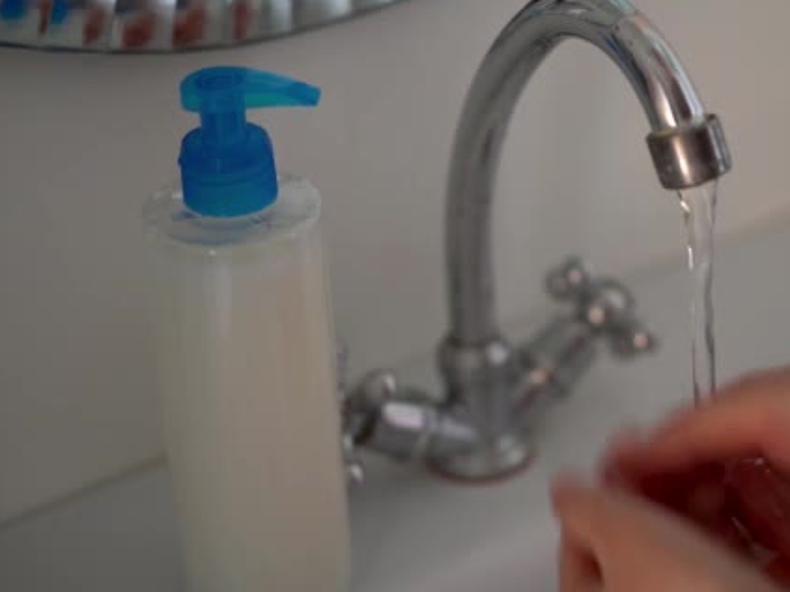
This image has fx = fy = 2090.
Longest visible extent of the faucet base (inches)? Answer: 1.7
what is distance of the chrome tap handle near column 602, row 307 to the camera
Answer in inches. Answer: 35.9
